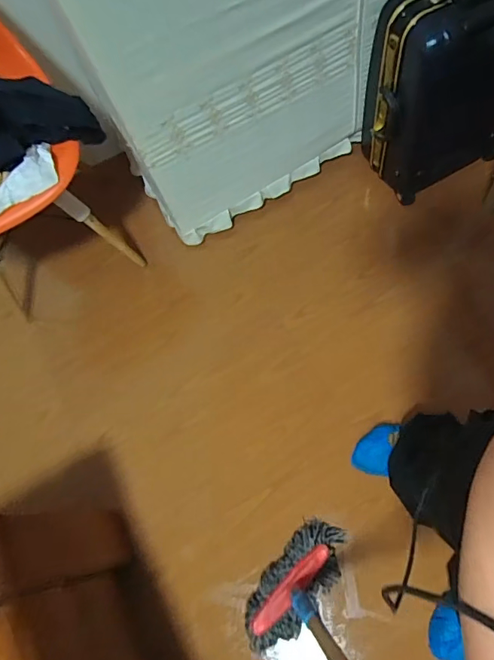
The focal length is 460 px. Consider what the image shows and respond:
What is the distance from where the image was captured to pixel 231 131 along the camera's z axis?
1.096 m

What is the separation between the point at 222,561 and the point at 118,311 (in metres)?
0.730

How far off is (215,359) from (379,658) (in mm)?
743

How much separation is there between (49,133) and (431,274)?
1017 mm

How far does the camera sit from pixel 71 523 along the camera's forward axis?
1.005 meters

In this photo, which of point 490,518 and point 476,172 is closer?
point 490,518

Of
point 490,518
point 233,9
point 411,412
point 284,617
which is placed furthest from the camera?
point 411,412

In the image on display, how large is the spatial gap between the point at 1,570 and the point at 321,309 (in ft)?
2.764

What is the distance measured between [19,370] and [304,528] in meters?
0.870

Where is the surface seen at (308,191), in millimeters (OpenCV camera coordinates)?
(199, -436, 1377)

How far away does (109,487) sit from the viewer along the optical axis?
1.230m

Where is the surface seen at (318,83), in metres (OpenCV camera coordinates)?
(0.185, -0.627, 1.092)

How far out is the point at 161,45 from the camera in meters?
0.898

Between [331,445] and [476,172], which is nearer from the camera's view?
[331,445]

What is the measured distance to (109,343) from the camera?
1.377 metres

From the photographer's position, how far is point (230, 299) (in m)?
1.316

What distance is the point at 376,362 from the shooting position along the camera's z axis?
117.4 centimetres

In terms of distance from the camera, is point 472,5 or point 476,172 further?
point 476,172

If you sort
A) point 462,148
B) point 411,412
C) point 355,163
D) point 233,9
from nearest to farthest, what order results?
point 233,9 < point 411,412 < point 462,148 < point 355,163

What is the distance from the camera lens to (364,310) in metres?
1.222

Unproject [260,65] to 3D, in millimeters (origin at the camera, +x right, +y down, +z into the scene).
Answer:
(37, -597, 983)

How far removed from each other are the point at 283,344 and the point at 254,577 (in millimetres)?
530

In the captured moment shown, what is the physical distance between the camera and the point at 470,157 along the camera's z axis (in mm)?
1289
